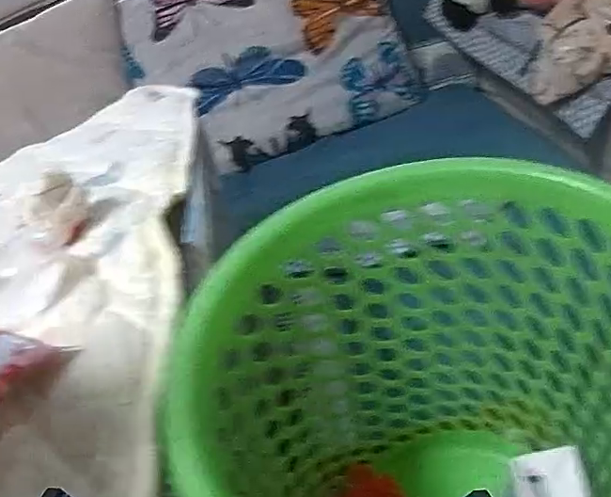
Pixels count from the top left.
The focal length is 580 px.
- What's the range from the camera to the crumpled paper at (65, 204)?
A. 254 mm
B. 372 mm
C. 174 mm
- B. 372 mm
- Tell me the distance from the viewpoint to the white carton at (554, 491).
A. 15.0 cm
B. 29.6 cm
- B. 29.6 cm
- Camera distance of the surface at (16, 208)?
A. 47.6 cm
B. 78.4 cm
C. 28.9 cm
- A. 47.6 cm
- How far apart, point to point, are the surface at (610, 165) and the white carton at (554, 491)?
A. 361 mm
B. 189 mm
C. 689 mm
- C. 689 mm
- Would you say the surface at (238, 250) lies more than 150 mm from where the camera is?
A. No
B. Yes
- B. Yes
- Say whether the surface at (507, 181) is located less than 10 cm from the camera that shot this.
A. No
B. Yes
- A. No
